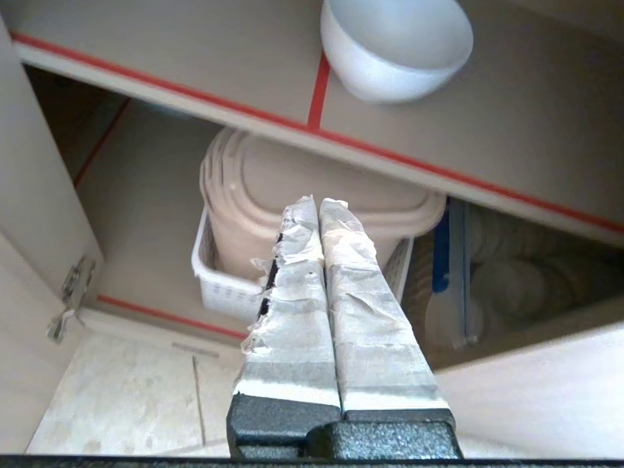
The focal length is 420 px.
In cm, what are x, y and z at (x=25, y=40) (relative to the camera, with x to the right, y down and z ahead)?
(-20.5, -13.8, 28.6)

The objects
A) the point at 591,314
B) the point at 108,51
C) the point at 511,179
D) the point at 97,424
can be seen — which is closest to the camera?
the point at 591,314

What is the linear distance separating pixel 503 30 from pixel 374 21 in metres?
0.174

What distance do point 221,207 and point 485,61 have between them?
0.951 feet

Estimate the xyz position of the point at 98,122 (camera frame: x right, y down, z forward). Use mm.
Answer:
(-399, -208, 757)

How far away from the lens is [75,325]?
1.838 ft

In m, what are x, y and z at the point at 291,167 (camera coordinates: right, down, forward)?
(-0.021, -0.066, 0.418)

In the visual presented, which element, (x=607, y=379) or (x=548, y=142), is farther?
(x=548, y=142)

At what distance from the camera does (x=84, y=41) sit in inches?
11.71

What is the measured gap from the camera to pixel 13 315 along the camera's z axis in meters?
0.394

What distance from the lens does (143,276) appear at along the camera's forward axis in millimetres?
648

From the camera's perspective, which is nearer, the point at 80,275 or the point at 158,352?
the point at 80,275

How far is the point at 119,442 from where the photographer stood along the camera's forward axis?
612 mm

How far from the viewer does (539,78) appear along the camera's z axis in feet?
1.405

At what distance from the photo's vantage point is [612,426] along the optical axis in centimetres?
44.7

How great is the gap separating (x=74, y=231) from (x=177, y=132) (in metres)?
0.368

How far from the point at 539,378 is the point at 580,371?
0.043 m

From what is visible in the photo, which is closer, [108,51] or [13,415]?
[108,51]

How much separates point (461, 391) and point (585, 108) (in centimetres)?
30.8

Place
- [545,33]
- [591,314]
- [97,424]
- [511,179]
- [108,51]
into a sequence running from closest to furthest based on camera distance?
[591,314]
[108,51]
[511,179]
[545,33]
[97,424]

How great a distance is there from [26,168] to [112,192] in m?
0.370

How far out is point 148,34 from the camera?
1.043 feet

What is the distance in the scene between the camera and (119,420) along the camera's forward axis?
62.3 centimetres
